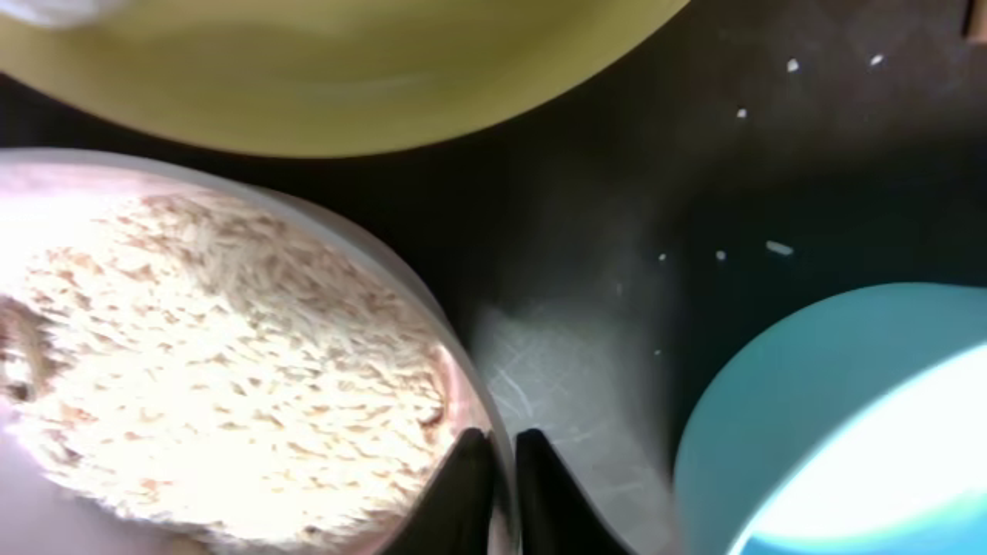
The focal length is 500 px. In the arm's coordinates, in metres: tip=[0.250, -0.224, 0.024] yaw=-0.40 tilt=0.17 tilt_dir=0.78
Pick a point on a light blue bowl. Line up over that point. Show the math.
Light blue bowl: pixel (889, 339)
Where the gripper would land: (487, 398)
Offset right in the picture ≈ 0.073 m
Offset up in the picture ≈ 0.023 m
Picture right, in the arm's axes = (cos(yaw), sin(yaw)) = (cos(-0.40), sin(-0.40)) = (0.921, -0.389)
Picture up, in the arm's axes = (-sin(yaw), cos(yaw)) = (0.389, 0.921)
Move = offset right * picture right + offset up * picture up = 0.073 * (0.921, -0.389) + 0.023 * (0.389, 0.921) = (0.076, -0.007) m
New position = tip + move = (0.250, -0.224) + (0.076, -0.007) = (0.326, -0.231) m
Distance to move = sqrt(0.076^2 + (-0.007)^2) = 0.076 m
Lined up already (within 0.02 m)? 0.076 >= 0.02, so no
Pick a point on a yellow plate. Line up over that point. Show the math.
Yellow plate: pixel (275, 77)
Where the gripper would land: (487, 398)
Offset right in the picture ≈ -0.041 m
Offset up in the picture ≈ 0.068 m
Picture right, in the arm's axes = (cos(yaw), sin(yaw)) = (cos(-0.40), sin(-0.40)) = (0.921, -0.389)
Picture up, in the arm's axes = (-sin(yaw), cos(yaw)) = (0.389, 0.921)
Move = offset right * picture right + offset up * picture up = -0.041 * (0.921, -0.389) + 0.068 * (0.389, 0.921) = (-0.011, 0.079) m
New position = tip + move = (0.250, -0.224) + (-0.011, 0.079) = (0.239, -0.145) m
Distance to move = sqrt((-0.011)^2 + 0.079^2) = 0.080 m
Lined up already (within 0.02 m)? 0.080 >= 0.02, so no
